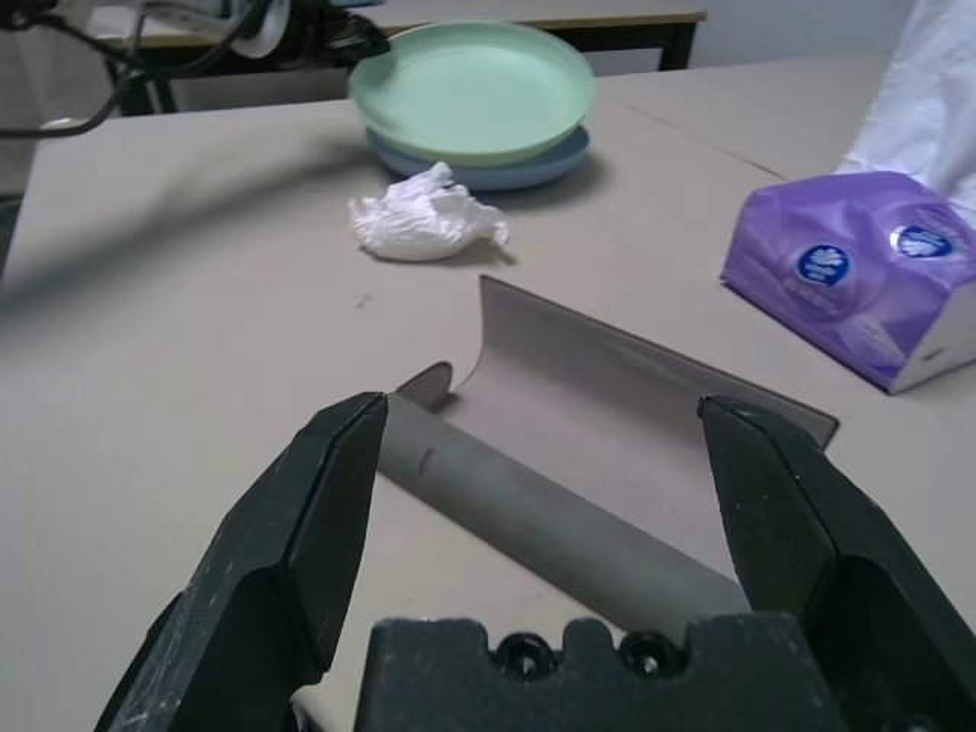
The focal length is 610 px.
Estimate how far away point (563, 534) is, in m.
0.20
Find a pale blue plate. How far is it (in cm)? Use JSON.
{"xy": [526, 174], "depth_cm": 45.4}
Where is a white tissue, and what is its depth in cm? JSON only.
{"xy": [424, 220], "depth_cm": 36.7}
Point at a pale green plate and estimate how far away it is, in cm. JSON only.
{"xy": [473, 92], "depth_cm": 50.1}
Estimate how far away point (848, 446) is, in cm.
26.9
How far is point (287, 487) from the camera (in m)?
0.09
